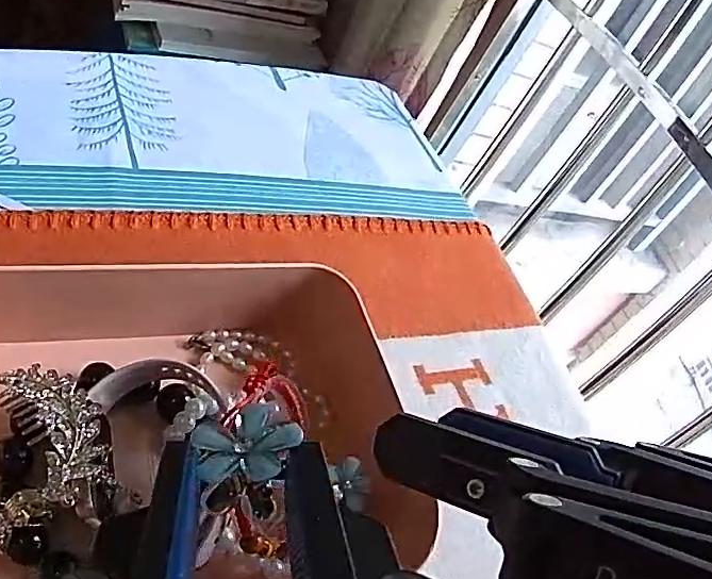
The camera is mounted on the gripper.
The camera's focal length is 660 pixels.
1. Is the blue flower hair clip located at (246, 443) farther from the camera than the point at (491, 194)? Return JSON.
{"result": false}
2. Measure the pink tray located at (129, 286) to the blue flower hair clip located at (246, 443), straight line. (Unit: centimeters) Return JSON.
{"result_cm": 12.4}
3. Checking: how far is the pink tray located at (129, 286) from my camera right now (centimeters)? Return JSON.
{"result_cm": 22.5}
